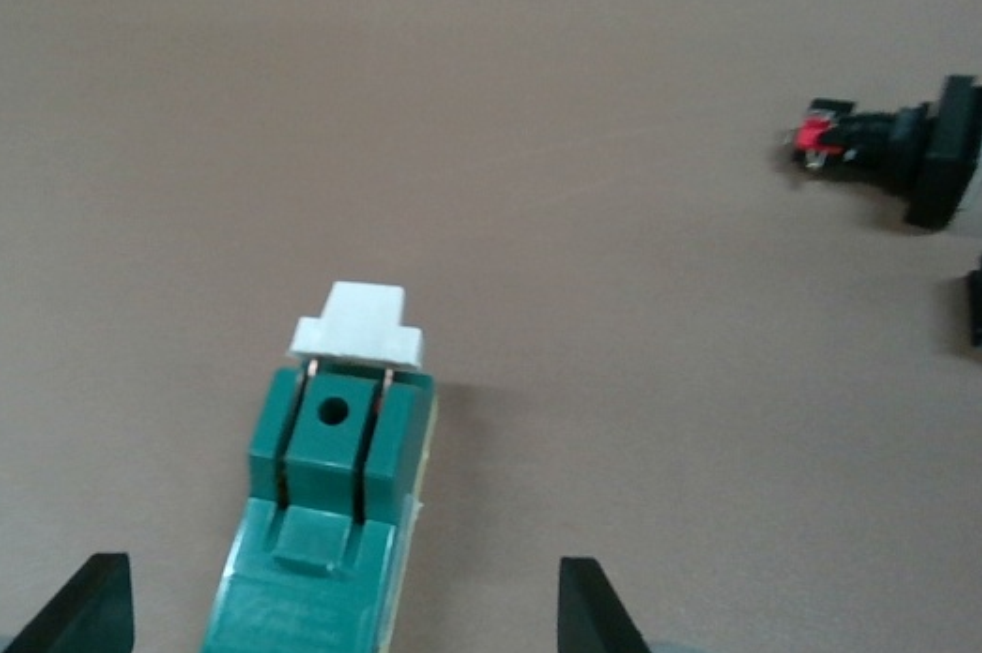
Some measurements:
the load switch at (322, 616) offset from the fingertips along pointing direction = 2 cm
